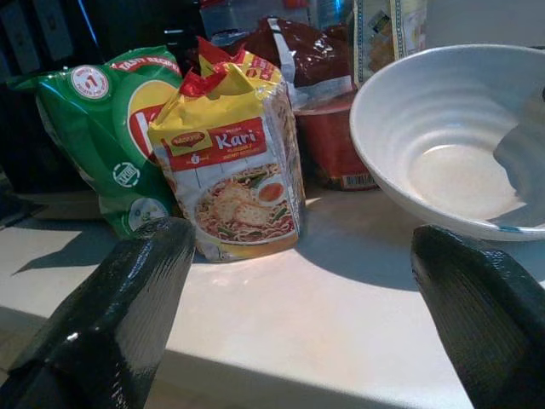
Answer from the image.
Pixel x=140, y=178 has a depth from the camera of 266 mm.
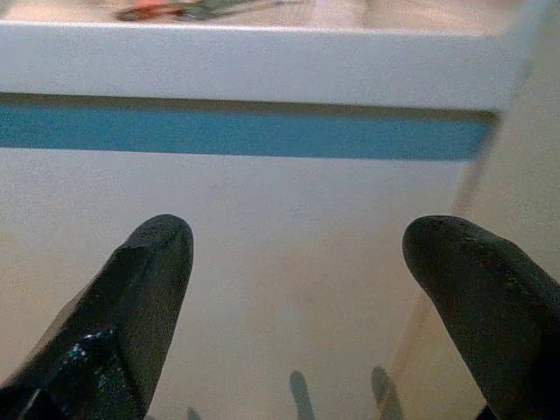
Pixel x=481, y=292 has a depth from the camera of 73 mm.
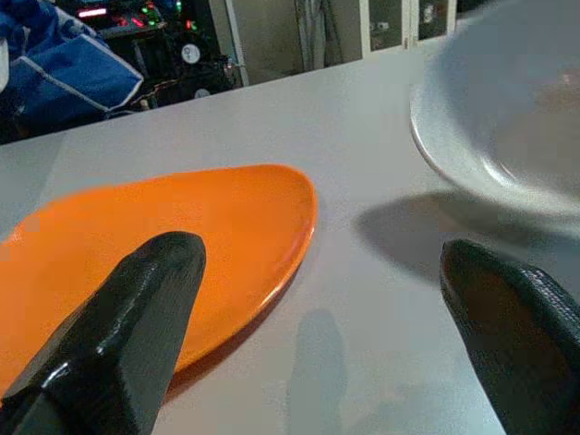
Pixel x=458, y=251 has a depth from the camera of 92 mm.
